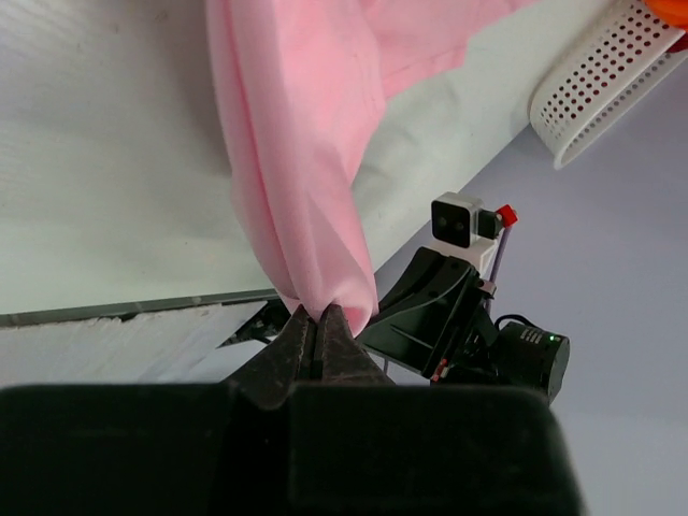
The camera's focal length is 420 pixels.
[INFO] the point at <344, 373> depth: 3.3 inches
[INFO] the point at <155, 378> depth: 20.6 inches
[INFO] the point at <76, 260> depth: 10.3 inches
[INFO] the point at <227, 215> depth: 13.1 inches
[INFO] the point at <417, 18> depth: 11.1 inches
